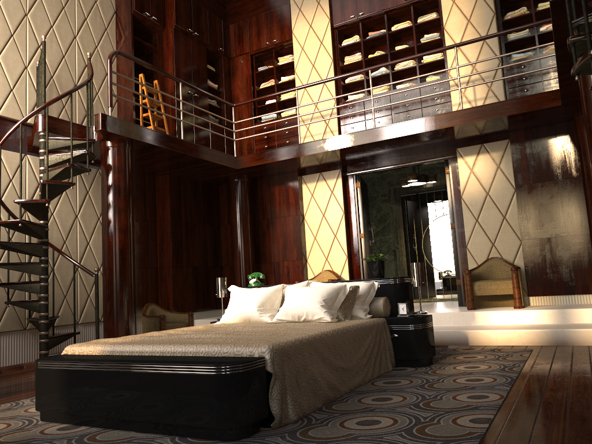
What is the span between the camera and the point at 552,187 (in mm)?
5476

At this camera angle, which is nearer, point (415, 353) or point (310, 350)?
point (310, 350)

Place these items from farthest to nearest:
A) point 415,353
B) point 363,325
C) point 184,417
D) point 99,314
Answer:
point 99,314 > point 415,353 > point 363,325 > point 184,417

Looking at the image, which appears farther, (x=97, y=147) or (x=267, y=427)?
(x=97, y=147)

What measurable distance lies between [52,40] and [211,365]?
4.94 meters

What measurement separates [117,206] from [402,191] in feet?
15.8

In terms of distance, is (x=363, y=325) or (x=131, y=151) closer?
(x=363, y=325)

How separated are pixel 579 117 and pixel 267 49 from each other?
4.39 m

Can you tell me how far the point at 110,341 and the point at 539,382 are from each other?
8.33 ft

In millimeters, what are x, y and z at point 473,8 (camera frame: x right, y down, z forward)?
(2119, -2548, 6131)

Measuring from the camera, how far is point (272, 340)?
2553 millimetres

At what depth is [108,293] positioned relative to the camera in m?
4.94

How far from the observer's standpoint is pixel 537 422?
218 centimetres

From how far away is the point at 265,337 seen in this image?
2.72 m

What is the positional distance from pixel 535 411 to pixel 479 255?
3.68 meters

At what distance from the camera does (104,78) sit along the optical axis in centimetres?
629

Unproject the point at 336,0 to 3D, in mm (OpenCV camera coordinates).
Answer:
(565, -3073, 7105)

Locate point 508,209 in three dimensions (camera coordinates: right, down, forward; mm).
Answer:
(2392, -140, 5772)

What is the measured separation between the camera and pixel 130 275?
5.04m

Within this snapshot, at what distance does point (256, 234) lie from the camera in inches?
286

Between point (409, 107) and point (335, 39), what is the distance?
1.54 m

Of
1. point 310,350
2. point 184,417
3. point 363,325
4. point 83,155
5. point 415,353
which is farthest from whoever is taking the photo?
point 83,155

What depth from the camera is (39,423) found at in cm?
270
